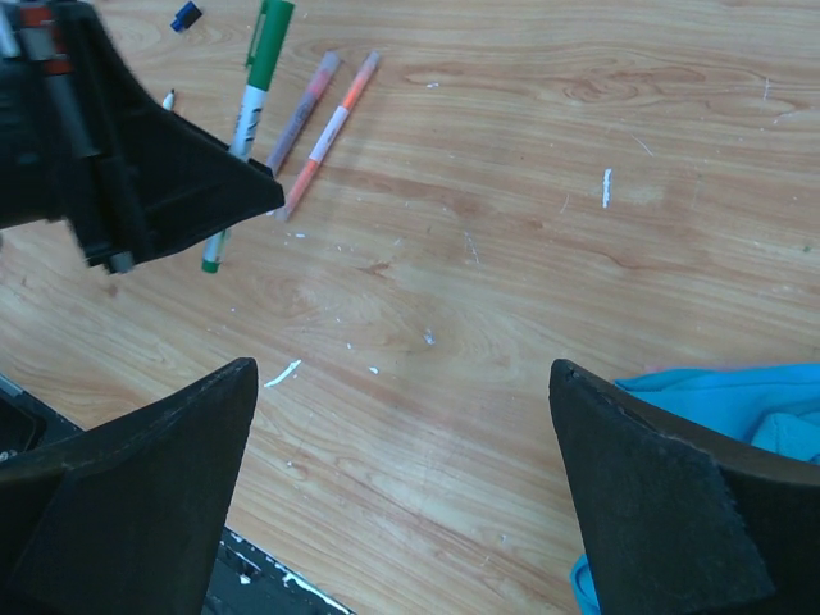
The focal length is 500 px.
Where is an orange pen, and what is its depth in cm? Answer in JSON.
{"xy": [372, 63], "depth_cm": 39.8}
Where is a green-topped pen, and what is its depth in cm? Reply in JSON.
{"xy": [251, 114], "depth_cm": 24.1}
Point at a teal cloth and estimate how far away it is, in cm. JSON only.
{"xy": [761, 406], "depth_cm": 22.2}
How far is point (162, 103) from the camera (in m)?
0.494
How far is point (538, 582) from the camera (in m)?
0.263
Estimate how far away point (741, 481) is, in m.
0.064
